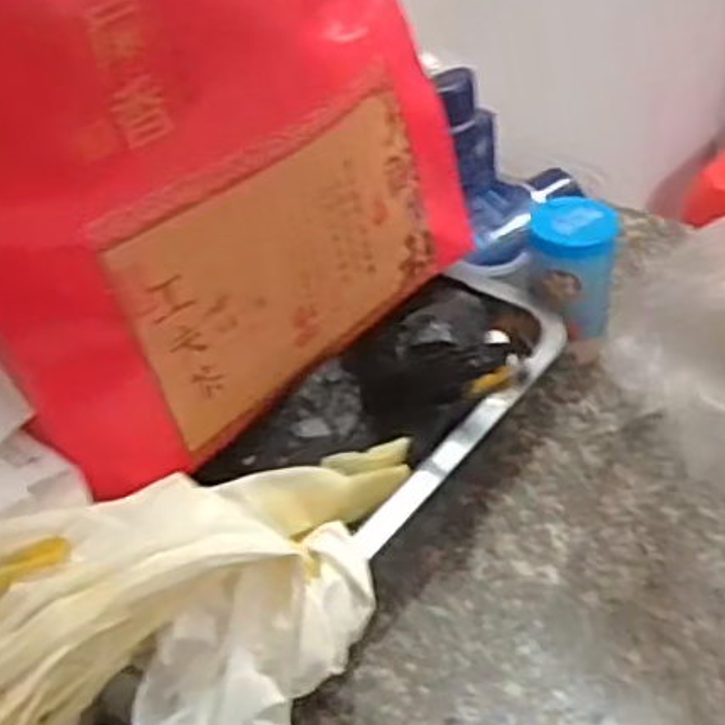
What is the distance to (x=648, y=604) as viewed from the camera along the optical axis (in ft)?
1.442

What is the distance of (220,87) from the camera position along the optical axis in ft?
1.203

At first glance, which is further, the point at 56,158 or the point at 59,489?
the point at 59,489

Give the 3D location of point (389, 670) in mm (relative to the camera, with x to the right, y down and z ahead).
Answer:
(11, 131, 424)

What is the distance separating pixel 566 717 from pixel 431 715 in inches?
2.16

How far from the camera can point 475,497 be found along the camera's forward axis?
49.1cm

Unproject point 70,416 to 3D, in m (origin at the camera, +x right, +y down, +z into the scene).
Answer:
(-0.118, 0.021, 0.385)

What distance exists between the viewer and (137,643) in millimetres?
358

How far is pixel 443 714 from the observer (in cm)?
40.8

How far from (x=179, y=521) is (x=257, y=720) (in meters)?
0.077

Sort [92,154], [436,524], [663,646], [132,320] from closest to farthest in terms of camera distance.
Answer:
[92,154] → [132,320] → [663,646] → [436,524]

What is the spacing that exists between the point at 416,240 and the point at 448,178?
5.1cm

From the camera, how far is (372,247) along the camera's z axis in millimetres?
454

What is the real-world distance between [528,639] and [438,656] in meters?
0.040

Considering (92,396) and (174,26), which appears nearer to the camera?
(174,26)

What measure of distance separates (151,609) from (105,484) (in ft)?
0.229

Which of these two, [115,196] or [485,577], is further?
[485,577]

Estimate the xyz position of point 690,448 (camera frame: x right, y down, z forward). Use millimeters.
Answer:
(144, 37, 425)

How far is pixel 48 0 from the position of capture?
31.3 centimetres

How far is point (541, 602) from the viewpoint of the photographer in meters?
0.444

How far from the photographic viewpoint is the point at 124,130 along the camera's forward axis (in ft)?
1.147

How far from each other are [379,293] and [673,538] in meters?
0.182

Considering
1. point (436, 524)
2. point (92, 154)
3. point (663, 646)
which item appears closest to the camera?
point (92, 154)
